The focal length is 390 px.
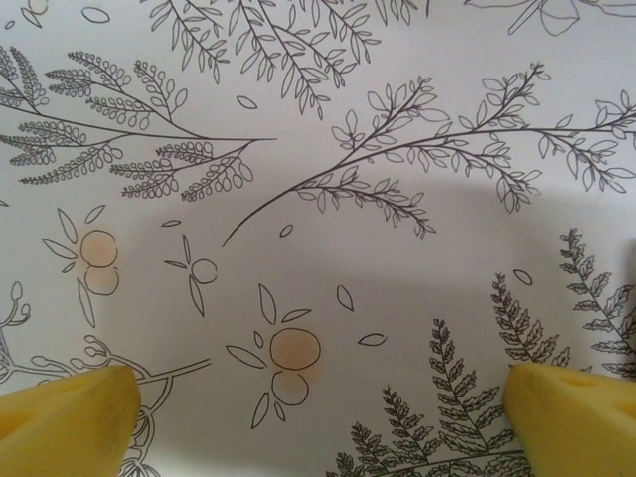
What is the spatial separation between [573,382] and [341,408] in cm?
5.2

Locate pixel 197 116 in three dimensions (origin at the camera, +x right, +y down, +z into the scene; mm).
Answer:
(-32, -31, 99)

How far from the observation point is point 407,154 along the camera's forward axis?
94mm

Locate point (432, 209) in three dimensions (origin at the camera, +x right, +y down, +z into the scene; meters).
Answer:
(0.027, -0.007, 0.094)

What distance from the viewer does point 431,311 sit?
0.094 m

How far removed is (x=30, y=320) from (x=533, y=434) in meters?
0.131

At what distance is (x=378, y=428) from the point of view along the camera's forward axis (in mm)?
96

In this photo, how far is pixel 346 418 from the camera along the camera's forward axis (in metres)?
0.097

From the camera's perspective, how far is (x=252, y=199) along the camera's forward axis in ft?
0.321

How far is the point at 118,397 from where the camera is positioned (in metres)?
0.086

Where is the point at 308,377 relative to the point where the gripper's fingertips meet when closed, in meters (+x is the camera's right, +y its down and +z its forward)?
(-0.005, 0.000, 0.004)

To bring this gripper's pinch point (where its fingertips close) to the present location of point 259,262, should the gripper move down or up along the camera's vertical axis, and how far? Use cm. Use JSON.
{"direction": "up", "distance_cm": 2.8}

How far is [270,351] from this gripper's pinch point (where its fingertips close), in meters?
0.016

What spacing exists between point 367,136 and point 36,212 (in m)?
0.090

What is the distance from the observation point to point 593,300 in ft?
0.298

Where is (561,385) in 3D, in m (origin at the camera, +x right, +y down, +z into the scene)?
(0.049, 0.029, 0.077)

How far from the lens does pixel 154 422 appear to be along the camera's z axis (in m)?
0.101

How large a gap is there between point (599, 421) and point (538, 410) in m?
0.019

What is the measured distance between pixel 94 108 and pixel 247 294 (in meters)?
0.064

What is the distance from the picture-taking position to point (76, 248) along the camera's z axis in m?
0.102

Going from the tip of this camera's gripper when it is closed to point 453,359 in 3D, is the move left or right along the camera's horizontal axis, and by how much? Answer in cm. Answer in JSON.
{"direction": "right", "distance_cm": 3.0}

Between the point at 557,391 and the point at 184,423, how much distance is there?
0.291 feet
